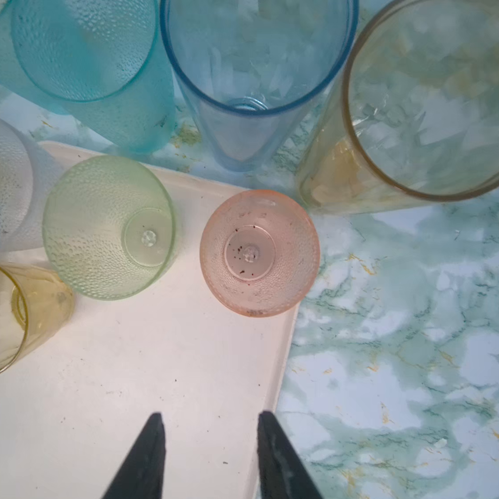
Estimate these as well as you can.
Question: Teleop check — nudging the hand 26cm forward, would it still be short of the tray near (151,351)?
Answer: No

Question: Which way should I jog the tool to line it up with the tray, left or right?
Answer: Looks like left.

